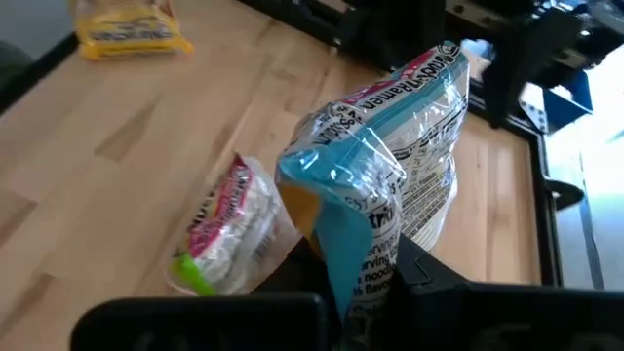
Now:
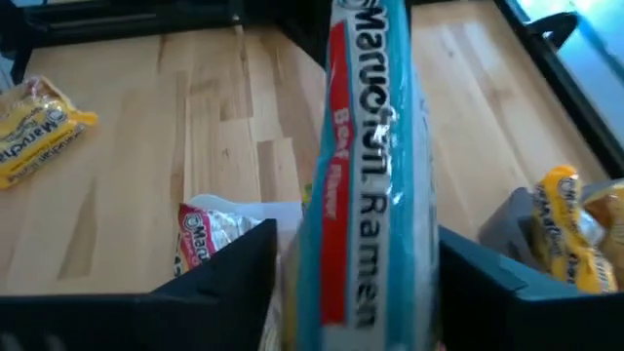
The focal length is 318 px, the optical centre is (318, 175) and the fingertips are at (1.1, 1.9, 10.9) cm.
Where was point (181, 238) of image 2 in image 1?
[225, 180]
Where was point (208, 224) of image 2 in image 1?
[250, 182]
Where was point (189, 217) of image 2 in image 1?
[239, 169]
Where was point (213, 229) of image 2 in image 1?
[250, 188]
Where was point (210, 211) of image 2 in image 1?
[255, 173]
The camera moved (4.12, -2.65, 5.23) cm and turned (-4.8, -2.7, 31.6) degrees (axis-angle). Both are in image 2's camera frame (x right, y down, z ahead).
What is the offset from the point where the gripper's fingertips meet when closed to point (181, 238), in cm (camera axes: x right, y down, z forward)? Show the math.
Match in image 1: (225, 180)
Lens distortion: small
Corrected for the turn = (225, 180) rotated by (4.8, 2.7, -31.6) degrees = (250, 198)
Shift in x = 250 - 181 = 69 px
Pixels from centre = 250 - 318 = -68 px
Depth = (focal length * move right - pixels from centre * move ahead) / shift = (318 * 4.12 - (-68) * 5.23) / 69 = (1310.16 - (-355.64)) / 69 = 1665.8 / 69 = 24.1 cm
Right of the camera = (x - centre x) * depth / focal length = (181 - 318) * 24.1 / 318 = -10.4 cm
Down from the camera = (y - centre y) * depth / focal length = (238 - 175) * 24.1 / 318 = 4.8 cm
From the fingertips = (right, down, depth) - fingertips = (-10.4, 4.8, 24.1) - (1.1, 1.9, 10.9) = (-11.5, 2.9, 13.2) cm
Between the fingers? no
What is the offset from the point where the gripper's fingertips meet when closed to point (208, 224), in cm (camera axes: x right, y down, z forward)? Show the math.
Match in image 1: (250, 182)
Lens distortion: small
Corrected for the turn = (250, 182) rotated by (4.8, 2.7, -31.6) degrees = (271, 187)
Shift in x = 271 - 208 = 63 px
Pixels from centre = 271 - 318 = -47 px
Depth = (focal length * move right - pixels from centre * move ahead) / shift = (318 * 4.12 - (-47) * 5.23) / 63 = (1310.16 - (-245.81)) / 63 = 1555.97 / 63 = 24.7 cm
Right of the camera = (x - centre x) * depth / focal length = (208 - 318) * 24.7 / 318 = -8.5 cm
Down from the camera = (y - centre y) * depth / focal length = (224 - 175) * 24.7 / 318 = 3.8 cm
From the fingertips = (right, down, depth) - fingertips = (-8.5, 3.8, 24.7) - (1.1, 1.9, 10.9) = (-9.6, 1.9, 13.8) cm
Between the fingers? no
